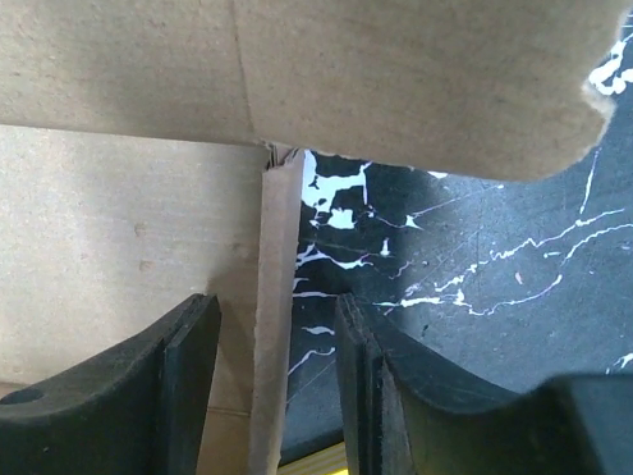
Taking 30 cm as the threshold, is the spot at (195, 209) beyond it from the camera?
No.
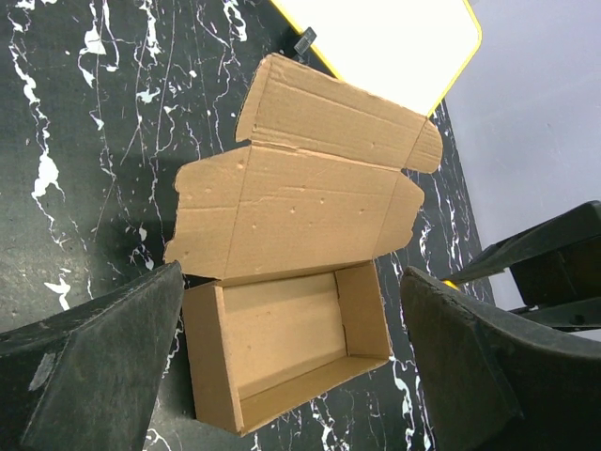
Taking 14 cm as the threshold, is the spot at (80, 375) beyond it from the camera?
No.
